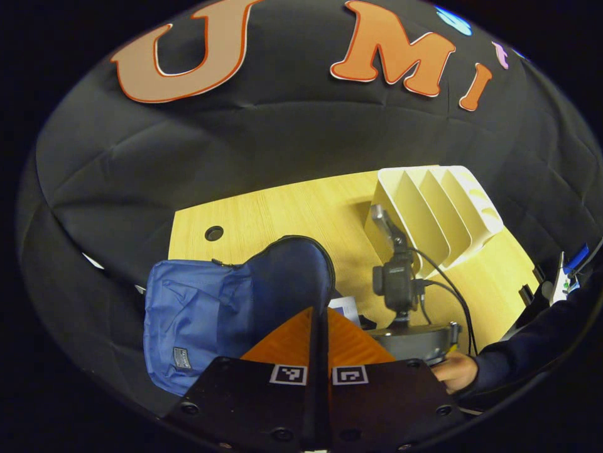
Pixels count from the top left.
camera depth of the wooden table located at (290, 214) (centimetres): 57.9
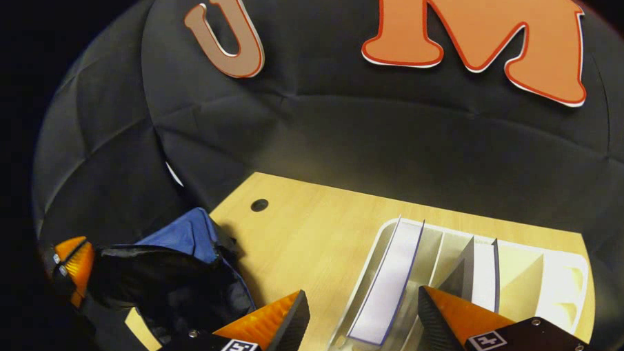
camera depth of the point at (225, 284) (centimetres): 37.3
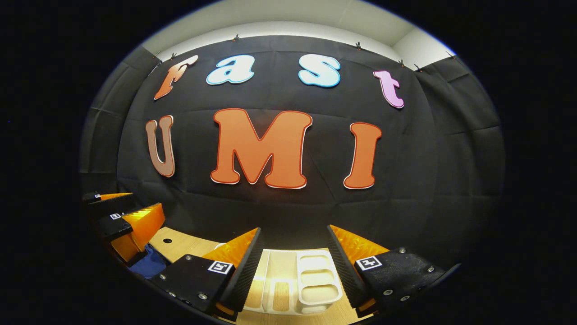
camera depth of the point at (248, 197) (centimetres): 53.1
